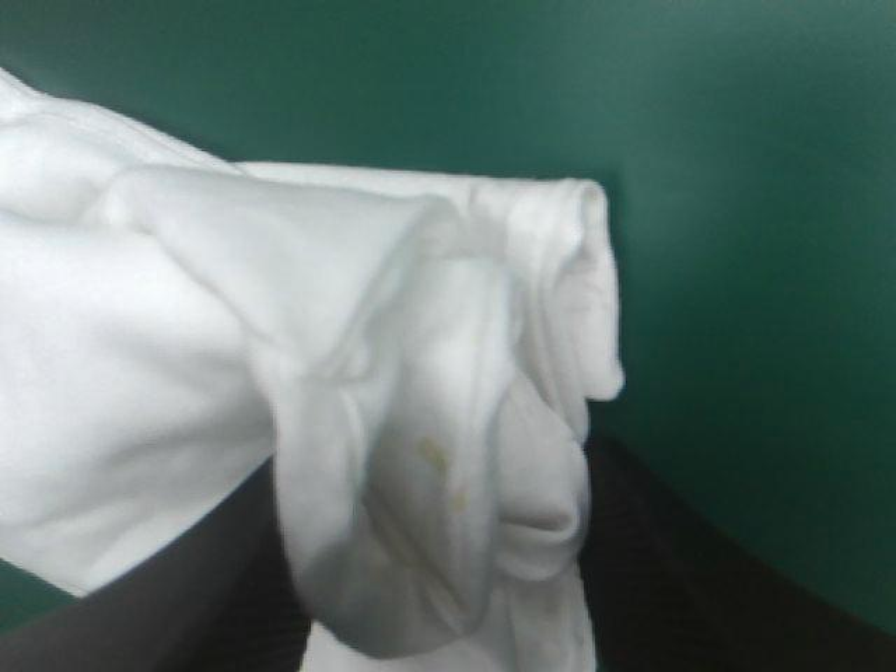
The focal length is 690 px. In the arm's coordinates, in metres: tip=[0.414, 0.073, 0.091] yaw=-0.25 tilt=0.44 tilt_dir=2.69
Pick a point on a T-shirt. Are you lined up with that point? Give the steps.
T-shirt: at (420, 349)
Spot straight below the gripper: (454, 485)
Error right in the image ≈ 0.000 m
Error up in the image ≈ 0.030 m
Image right, in the arm's axes = (cos(yaw), sin(yaw)) = (cos(-0.25), sin(-0.25)) = (0.969, -0.247)
Image up, in the arm's axes = (-sin(yaw), cos(yaw)) = (0.247, 0.969)
Move = error right × image right + error up × image up = 0.000 × (0.969, -0.247) + 0.030 × (0.247, 0.969) = (0.007, 0.029) m
Target = tip + move = (0.414, 0.073) + (0.007, 0.029) = (0.421, 0.102) m
Length of the move = √(0.007² + 0.029²) = 0.030 m
Lined up (within 0.02 m)? 0.030 ≥ 0.02, so no
